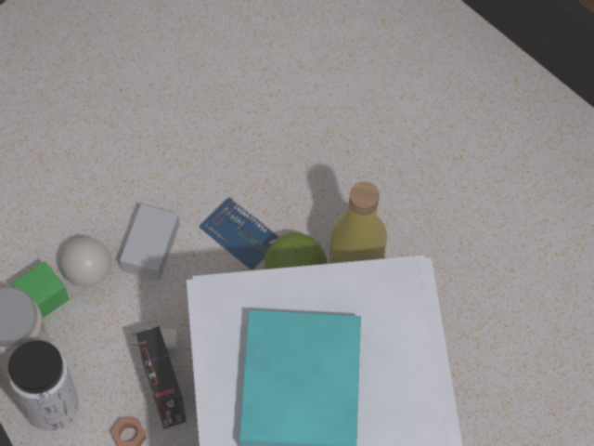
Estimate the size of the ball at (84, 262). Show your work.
Actual size ≈ 5.5 cm
Edges: (61, 262), (110, 262)
Apparent size = 110 - 61 = 49 px
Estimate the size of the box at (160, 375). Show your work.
Actual size ≈ 11.5 cm
Edges: (146, 329), (176, 425)
Apparent size = √((176 - 146)² + (425 - 329)²) = 101 px
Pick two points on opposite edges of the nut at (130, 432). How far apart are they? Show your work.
Actual size ≈ 3.5 cm
Edges: (111, 432), (144, 432)
Apparent size = 144 - 111 = 33 px
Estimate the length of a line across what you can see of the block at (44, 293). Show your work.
Actual size ≈ 5.2 cm
Edges: (28, 272), (56, 308)
Apparent size = √((56 - 28)² + (308 - 272)²) = 46 px
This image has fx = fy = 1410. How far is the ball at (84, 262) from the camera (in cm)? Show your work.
Distance from the camera = focal length · actual size / apparent size = 1410 · 5.5 / 49 = 158.3 cm
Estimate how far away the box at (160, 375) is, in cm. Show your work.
Distance from the camera = focal length · actual size / apparent size = 1410 · 11.5 / 101 = 160.5 cm
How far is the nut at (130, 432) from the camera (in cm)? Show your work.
Distance from the camera = focal length · actual size / apparent size = 1410 · 3.5 / 33 = 149.5 cm
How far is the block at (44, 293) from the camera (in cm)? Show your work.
Distance from the camera = focal length · actual size / apparent size = 1410 · 5.2 / 46 = 159.4 cm
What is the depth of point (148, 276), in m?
1.624
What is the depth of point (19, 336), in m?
1.474
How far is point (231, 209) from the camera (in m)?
1.670
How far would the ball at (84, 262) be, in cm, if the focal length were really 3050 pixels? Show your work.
Distance from the camera = focal length · actual size / apparent size = 3050 · 5.5 / 49 = 342.3 cm
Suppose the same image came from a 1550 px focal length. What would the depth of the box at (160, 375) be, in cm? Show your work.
Distance from the camera = focal length · actual size / apparent size = 1550 · 11.5 / 101 = 176.5 cm
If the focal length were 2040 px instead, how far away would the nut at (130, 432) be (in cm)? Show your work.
Distance from the camera = focal length · actual size / apparent size = 2040 · 3.5 / 33 = 216.4 cm
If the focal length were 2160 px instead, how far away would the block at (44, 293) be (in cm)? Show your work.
Distance from the camera = focal length · actual size / apparent size = 2160 · 5.2 / 46 = 244.2 cm
